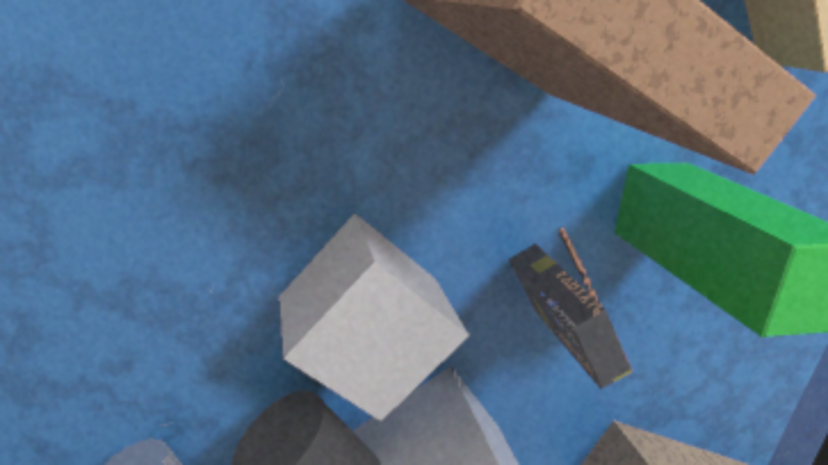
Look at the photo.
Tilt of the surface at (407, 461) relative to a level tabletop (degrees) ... 90
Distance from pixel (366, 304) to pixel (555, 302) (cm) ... 7
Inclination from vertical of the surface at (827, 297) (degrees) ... 90
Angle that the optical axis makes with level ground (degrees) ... 64
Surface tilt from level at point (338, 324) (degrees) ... 1
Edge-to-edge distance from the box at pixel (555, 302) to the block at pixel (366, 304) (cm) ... 3
